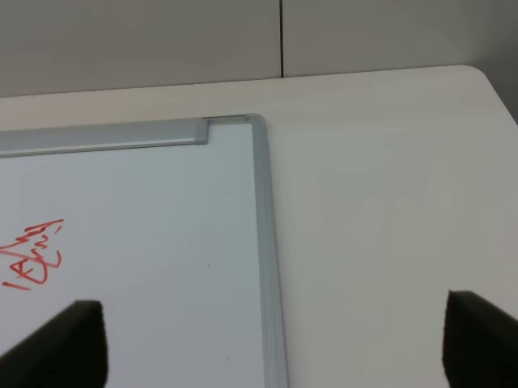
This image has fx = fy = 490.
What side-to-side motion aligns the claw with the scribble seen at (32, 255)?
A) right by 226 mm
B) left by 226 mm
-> B)
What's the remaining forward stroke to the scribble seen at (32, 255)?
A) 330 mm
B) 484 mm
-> A)
